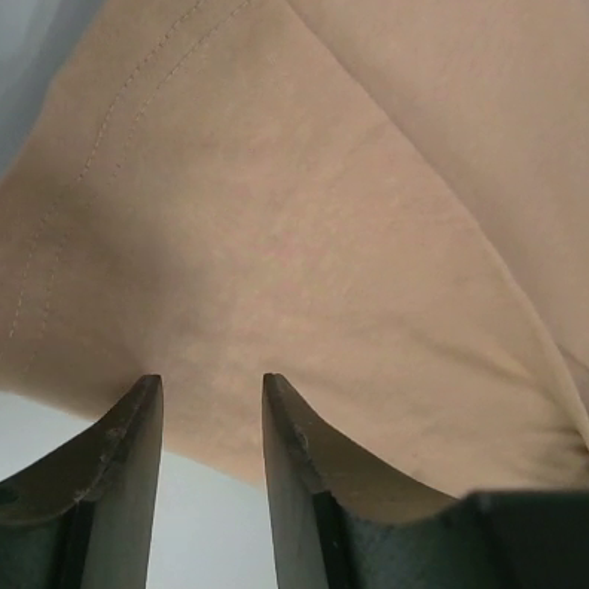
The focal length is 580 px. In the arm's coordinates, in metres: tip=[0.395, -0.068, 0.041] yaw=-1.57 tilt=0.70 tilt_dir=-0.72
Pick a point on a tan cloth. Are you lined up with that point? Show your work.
Tan cloth: at (384, 182)
Where the gripper would land, going straight down: (164, 350)
Offset right in the picture ≈ 0.077 m
Offset up in the picture ≈ 0.043 m
Picture right, in the arm's axes = (cos(yaw), sin(yaw)) = (cos(-1.57), sin(-1.57)) = (0.001, -1.000)
Picture up, in the arm's axes = (-sin(yaw), cos(yaw)) = (1.000, 0.001)
Move = offset right × picture right + offset up × picture up = 0.077 × (0.001, -1.000) + 0.043 × (1.000, 0.001) = (0.043, -0.077) m
Target = tip + move = (0.395, -0.068) + (0.043, -0.077) = (0.438, -0.145) m
Distance to move = √(0.043² + (-0.077)²) = 0.088 m
Lined up (within 0.02 m)? 0.088 ≥ 0.02, so no
